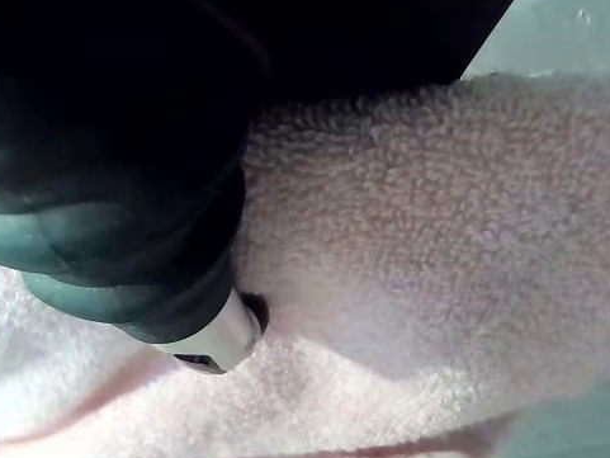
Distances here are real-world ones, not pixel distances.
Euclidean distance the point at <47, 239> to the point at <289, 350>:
2.5 inches
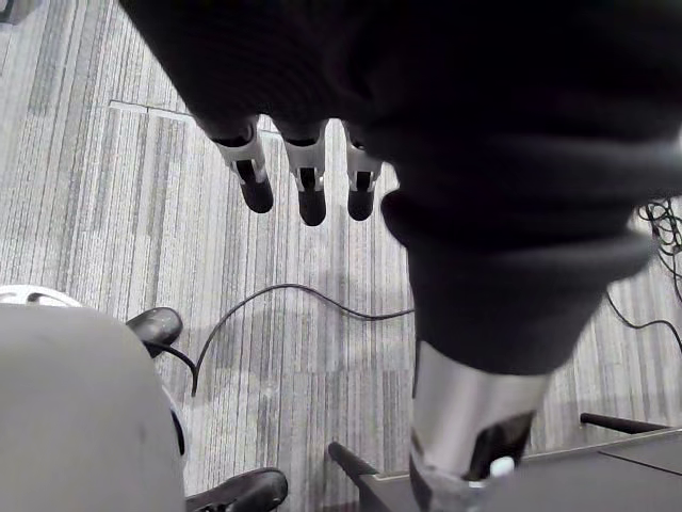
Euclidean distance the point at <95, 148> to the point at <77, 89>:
4.6 inches
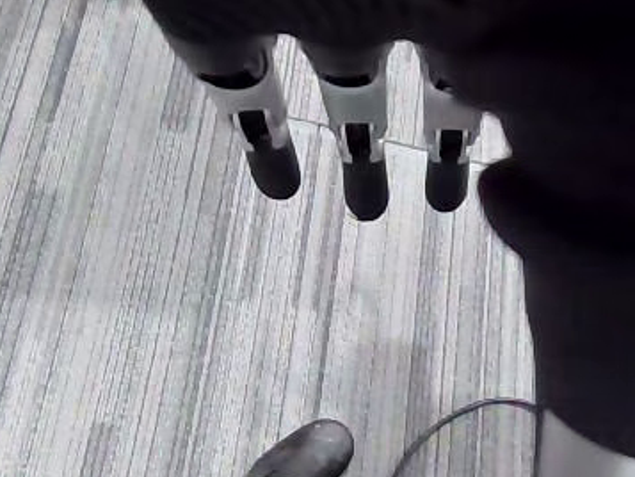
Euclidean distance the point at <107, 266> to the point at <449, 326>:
15.4 inches
